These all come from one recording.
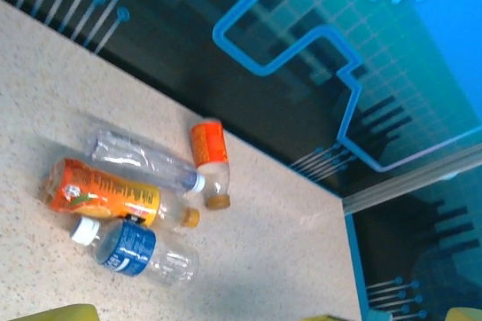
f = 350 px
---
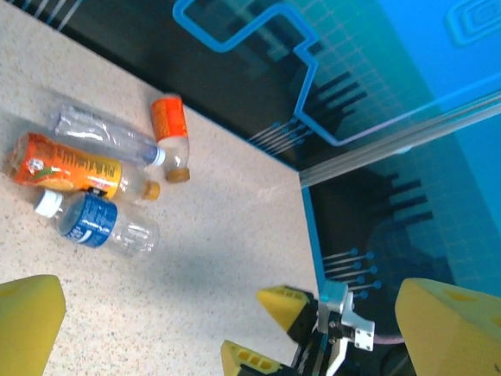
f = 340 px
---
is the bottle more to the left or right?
left
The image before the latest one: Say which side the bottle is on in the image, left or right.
left
